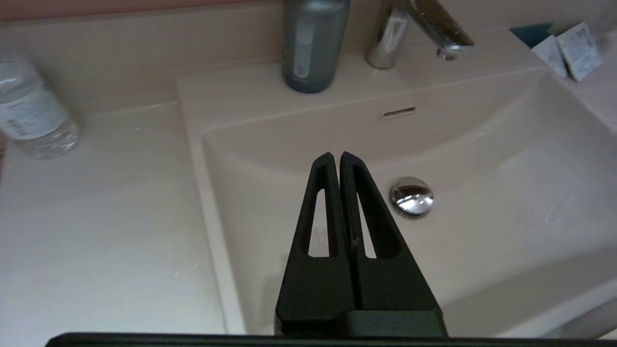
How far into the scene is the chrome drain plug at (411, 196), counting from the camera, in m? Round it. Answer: approximately 0.48 meters
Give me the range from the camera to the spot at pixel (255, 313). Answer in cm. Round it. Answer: approximately 31 centimeters
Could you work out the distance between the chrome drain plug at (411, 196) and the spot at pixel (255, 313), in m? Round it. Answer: approximately 0.29 meters
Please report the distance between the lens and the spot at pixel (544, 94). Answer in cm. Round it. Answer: approximately 51 centimeters
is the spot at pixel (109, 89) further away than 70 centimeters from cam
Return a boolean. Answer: false
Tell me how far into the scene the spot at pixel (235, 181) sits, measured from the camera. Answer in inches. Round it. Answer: approximately 17 inches
